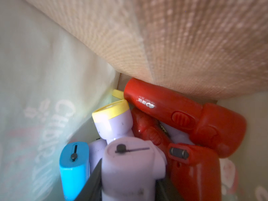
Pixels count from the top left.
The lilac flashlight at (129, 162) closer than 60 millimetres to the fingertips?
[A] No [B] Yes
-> [B]
